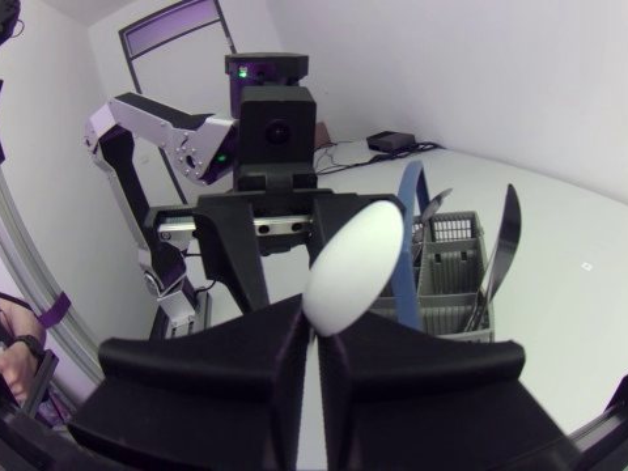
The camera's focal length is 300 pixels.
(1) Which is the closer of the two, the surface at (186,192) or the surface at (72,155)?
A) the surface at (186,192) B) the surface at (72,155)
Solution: B)
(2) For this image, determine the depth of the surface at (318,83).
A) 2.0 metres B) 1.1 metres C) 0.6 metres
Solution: A)
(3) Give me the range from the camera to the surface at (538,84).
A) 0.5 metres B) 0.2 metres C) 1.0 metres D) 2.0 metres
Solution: A)
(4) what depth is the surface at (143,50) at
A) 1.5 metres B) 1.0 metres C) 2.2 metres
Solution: C)
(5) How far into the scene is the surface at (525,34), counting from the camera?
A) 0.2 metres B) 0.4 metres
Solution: B)
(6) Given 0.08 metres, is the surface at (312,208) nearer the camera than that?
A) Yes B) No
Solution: B)
